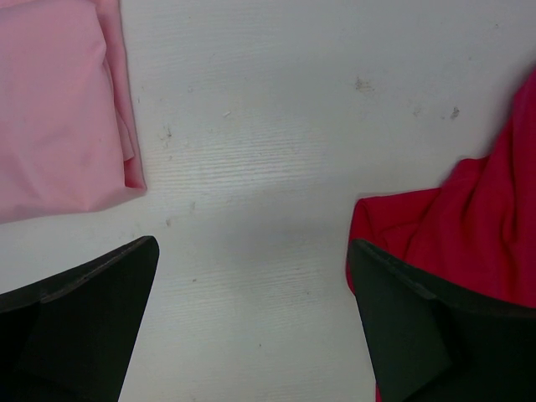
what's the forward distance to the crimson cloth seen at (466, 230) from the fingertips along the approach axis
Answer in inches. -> 3.2in
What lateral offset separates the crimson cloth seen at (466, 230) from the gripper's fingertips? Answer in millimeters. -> right by 179mm
